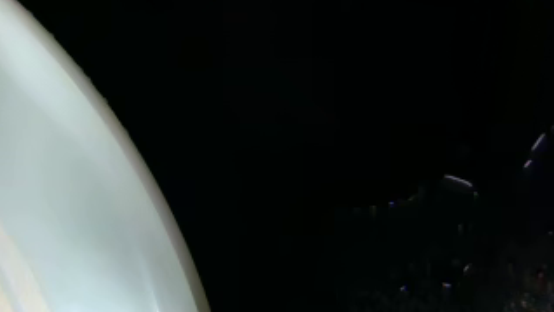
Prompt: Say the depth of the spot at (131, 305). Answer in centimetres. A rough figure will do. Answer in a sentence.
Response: The camera is 9 cm from the spot at (131, 305).

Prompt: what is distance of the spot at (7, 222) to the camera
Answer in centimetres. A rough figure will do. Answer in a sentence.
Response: Its depth is about 9 cm.

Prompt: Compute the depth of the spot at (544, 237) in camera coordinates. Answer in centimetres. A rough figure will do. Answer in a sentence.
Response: That's 8 cm.

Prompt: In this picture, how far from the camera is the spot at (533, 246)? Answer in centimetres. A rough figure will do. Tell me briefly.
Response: Depth: 8 cm.

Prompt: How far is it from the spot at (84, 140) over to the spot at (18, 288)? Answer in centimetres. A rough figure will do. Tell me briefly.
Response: Roughly 3 cm in a straight line.

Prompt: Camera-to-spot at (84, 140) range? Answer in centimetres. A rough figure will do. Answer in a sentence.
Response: The spot at (84, 140) sits about 9 cm away.

